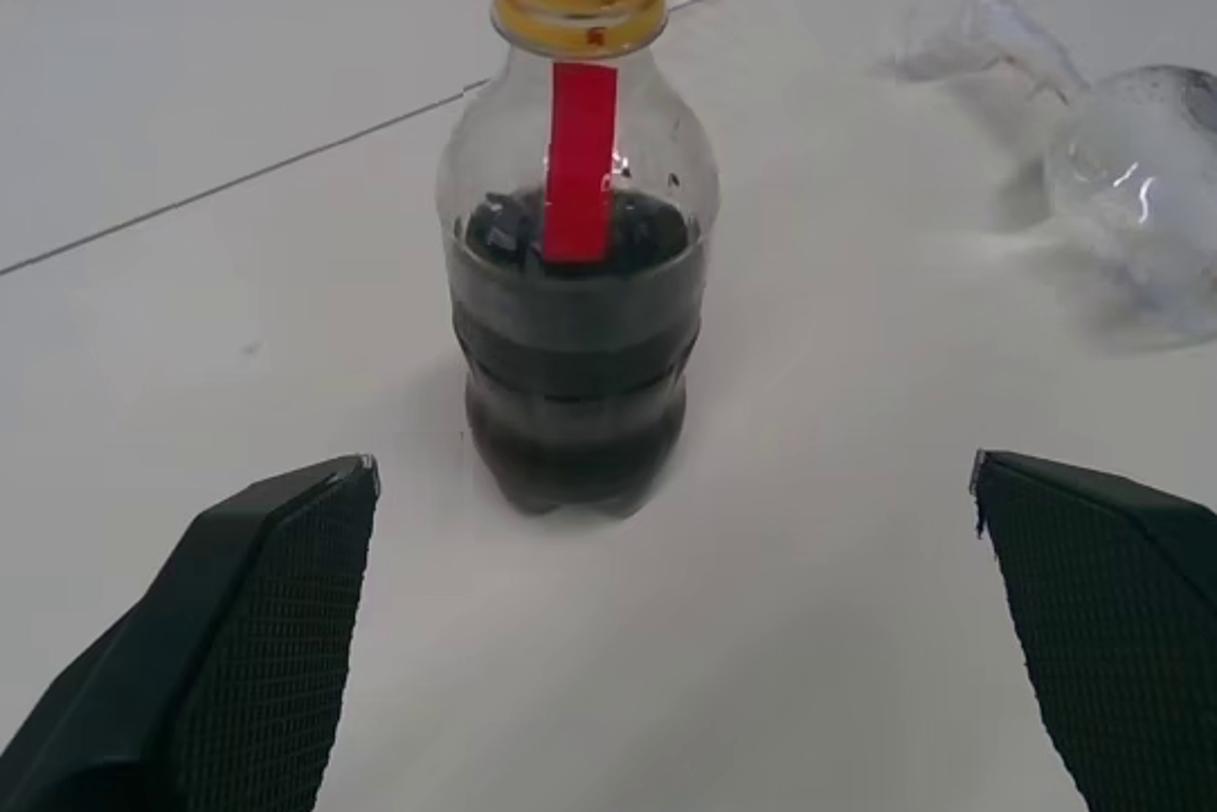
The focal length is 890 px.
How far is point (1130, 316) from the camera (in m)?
0.30
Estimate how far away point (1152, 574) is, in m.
0.07
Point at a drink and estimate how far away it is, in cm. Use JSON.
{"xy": [570, 349], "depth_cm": 18.9}
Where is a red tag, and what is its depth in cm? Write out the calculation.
Location: (579, 156)
Opposite edges: (546, 163), (612, 166)
Span in pixels = sqrt((612 - 546)^2 + (166 - 163)^2) = 66 px
Physical span: about 1.2 cm
Distance from the camera = focal length * physical span / span in pixels = 890 * 1.2 / 66 = 16.2 cm
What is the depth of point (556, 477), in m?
0.23
